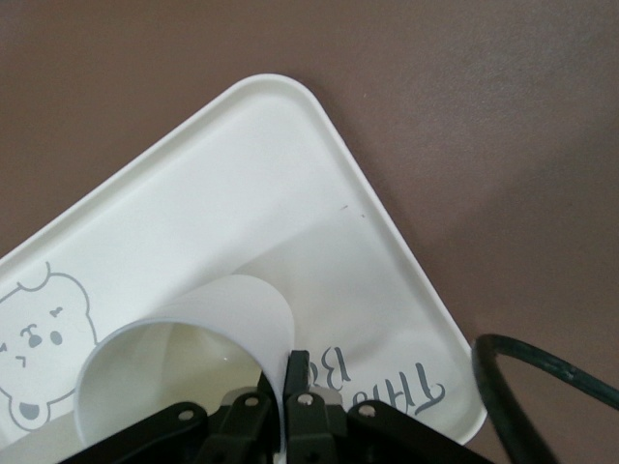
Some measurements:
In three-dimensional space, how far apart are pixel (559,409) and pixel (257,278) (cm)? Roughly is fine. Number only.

17

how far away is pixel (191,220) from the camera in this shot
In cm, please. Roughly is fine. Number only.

22

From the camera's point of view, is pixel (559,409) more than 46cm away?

nope

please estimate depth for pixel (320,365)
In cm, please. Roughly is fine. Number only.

21

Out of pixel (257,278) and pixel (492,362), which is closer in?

pixel (492,362)

